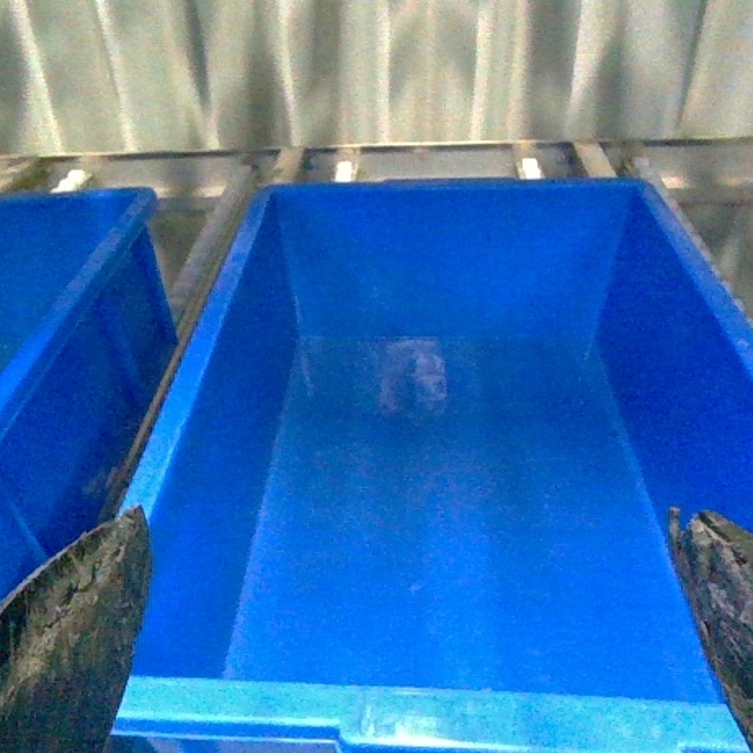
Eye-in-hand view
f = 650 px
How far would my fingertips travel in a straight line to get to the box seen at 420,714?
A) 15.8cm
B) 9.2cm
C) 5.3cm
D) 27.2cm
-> A) 15.8cm
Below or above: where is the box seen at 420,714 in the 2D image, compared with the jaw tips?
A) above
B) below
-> B) below
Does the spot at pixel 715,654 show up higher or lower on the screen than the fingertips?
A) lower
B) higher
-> A) lower
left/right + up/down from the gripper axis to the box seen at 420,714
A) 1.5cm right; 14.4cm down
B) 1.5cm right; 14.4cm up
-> A) 1.5cm right; 14.4cm down
